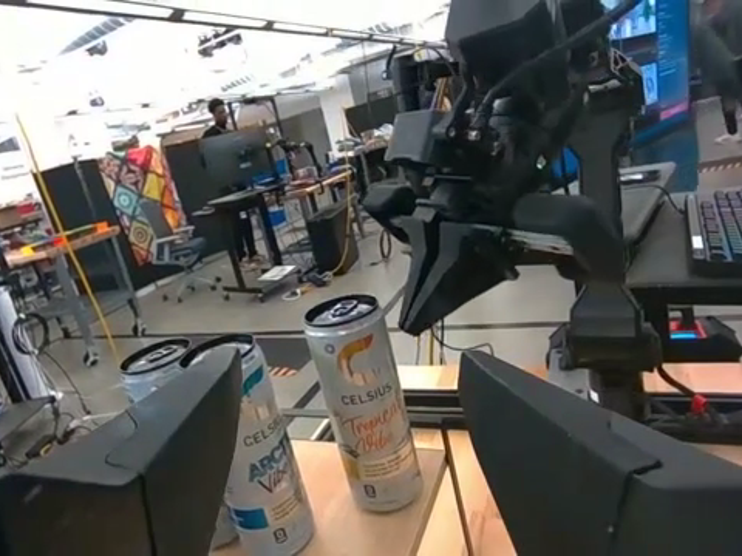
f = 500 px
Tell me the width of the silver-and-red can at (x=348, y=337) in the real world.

5.4 centimetres

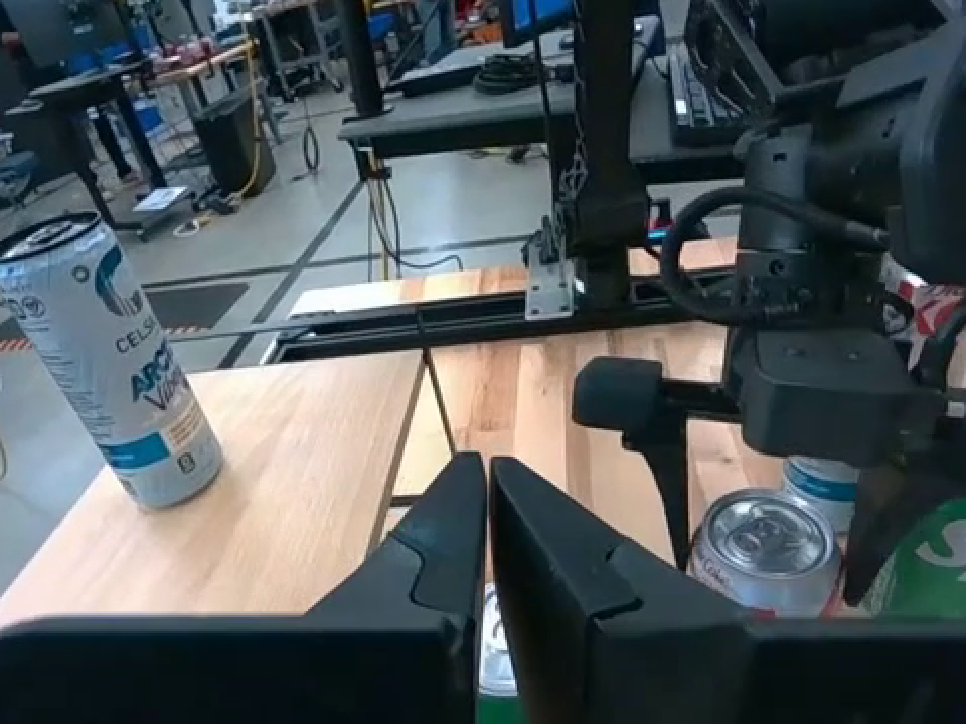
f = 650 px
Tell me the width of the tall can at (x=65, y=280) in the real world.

5.6 centimetres

